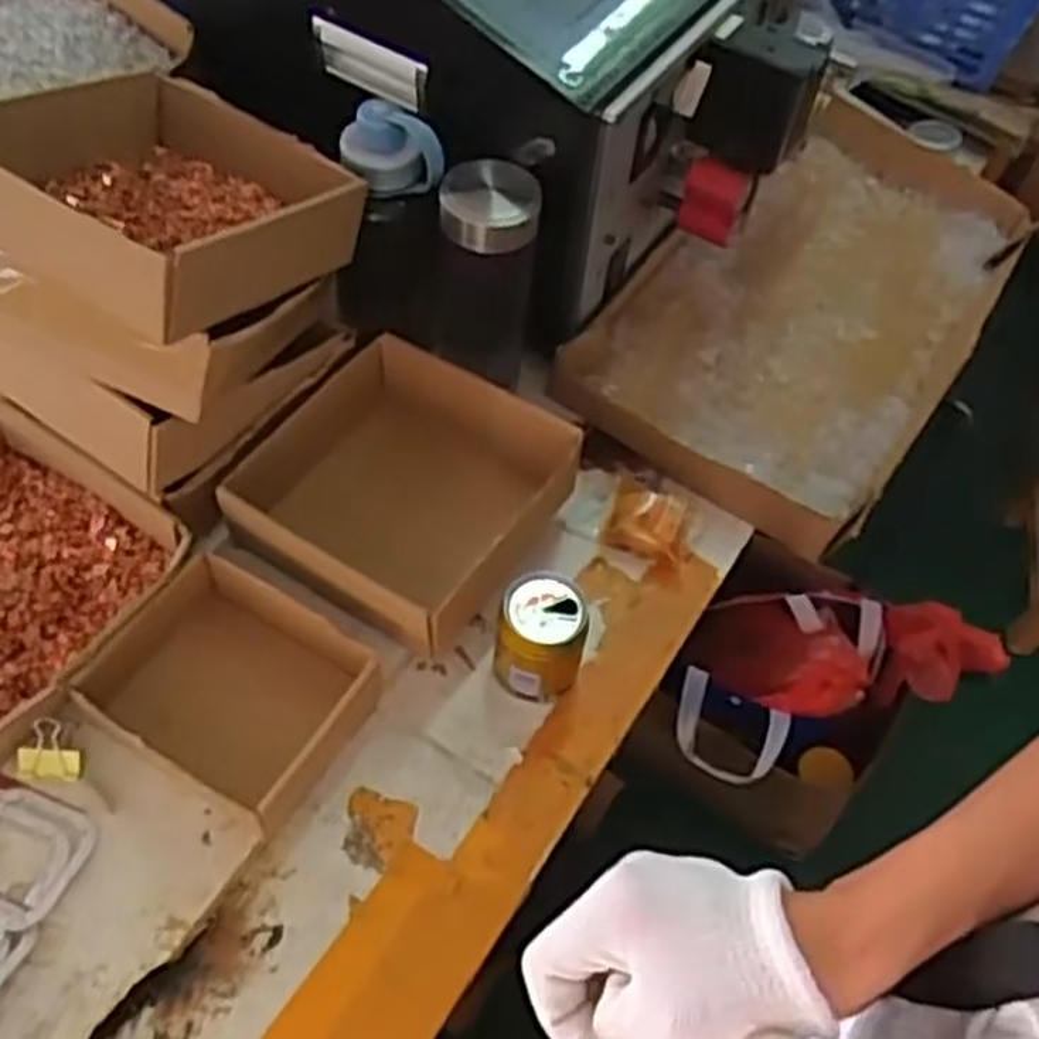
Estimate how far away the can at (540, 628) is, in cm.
77.4
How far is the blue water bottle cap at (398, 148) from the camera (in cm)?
78.3
